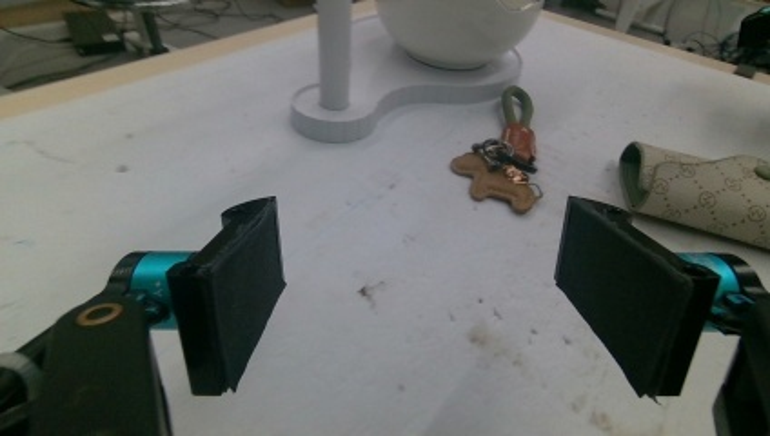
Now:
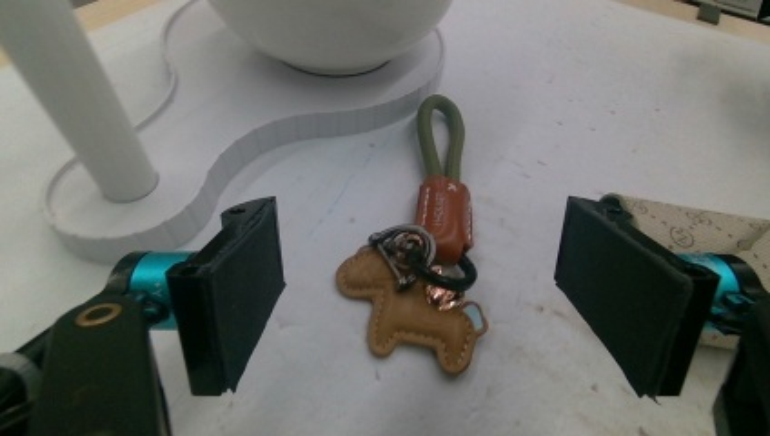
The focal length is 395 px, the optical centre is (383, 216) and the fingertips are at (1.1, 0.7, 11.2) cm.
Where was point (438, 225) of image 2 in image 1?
[515, 144]
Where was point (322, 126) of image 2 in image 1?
[439, 94]
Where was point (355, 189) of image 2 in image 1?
[461, 129]
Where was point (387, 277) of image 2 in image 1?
[482, 165]
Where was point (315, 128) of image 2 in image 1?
[435, 95]
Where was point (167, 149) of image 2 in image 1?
[351, 91]
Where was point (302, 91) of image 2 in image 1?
[427, 74]
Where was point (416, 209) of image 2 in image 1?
[501, 137]
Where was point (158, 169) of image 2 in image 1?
[349, 98]
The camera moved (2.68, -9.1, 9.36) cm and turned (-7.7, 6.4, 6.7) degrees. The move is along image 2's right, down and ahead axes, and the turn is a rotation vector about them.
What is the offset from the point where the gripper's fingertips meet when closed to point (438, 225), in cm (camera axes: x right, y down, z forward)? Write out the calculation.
Match in image 1: (515, 144)
Lens distortion: small
Without the rotation = (515, 144) rotated by (7.7, -6.4, -6.7) degrees = (459, 78)
Disparity in y = 78 - 225 = -147 px
Pixels from centre = 78 - 216 = -138 px
Depth = (focal length * move down - pixels from centre * move ahead) / disparity = (395 * (-9.1) - (-138) * 9.36) / (-147) = (-3594.5 - (-1291.68)) / (-147) = -2302.82 / (-147) = 15.7 cm
Right of the camera = (x - centre x) * depth / focal length = (438 - 383) * 15.7 / 395 = 2.2 cm
Down from the camera = (y - centre y) * depth / focal length = (225 - 216) * 15.7 / 395 = 0.4 cm
Offset = (right, down, depth) - fingertips = (2.2, 0.4, 15.7) - (1.1, 0.7, 11.2) = (1.1, -0.3, 4.5) cm
Would the fingertips close on that exact spot? no
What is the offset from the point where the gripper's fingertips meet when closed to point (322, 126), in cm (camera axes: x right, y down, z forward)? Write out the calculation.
Match in image 1: (439, 94)
Lens distortion: small
Without the rotation = (439, 94) rotated by (7.7, -6.4, -6.7) degrees = (378, 31)
Disparity in y = 31 - 126 = -95 px
Pixels from centre = 31 - 216 = -185 px
Depth = (focal length * move down - pixels from centre * move ahead) / disparity = (395 * (-9.1) - (-185) * 9.36) / (-95) = (-3594.5 - (-1731.6)) / (-95) = -1862.9 / (-95) = 19.6 cm
Right of the camera = (x - centre x) * depth / focal length = (322 - 383) * 19.6 / 395 = -3.0 cm
Down from the camera = (y - centre y) * depth / focal length = (126 - 216) * 19.6 / 395 = -4.5 cm
Offset = (right, down, depth) - fingertips = (-3.0, -4.5, 19.6) - (1.1, 0.7, 11.2) = (-4.1, -5.2, 8.4) cm
Would the fingertips close on that exact spot? no
